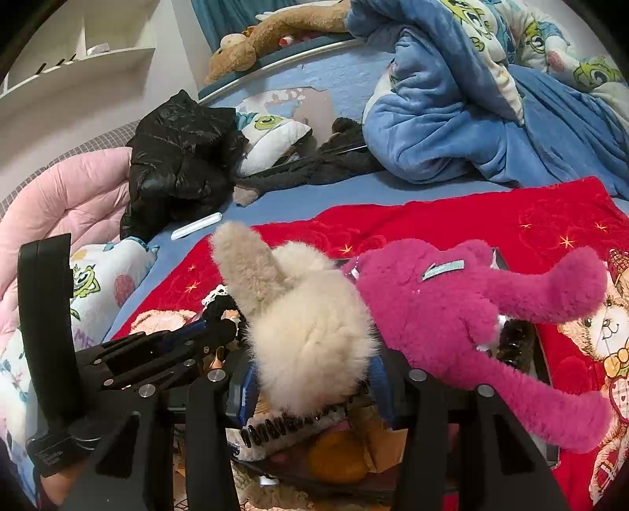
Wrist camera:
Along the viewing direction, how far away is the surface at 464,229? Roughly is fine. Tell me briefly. Maybe 28 cm.
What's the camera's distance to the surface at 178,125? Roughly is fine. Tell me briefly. Around 70 cm.
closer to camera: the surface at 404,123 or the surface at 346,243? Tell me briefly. The surface at 346,243 is closer.
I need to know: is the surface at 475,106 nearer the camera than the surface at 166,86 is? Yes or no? Yes
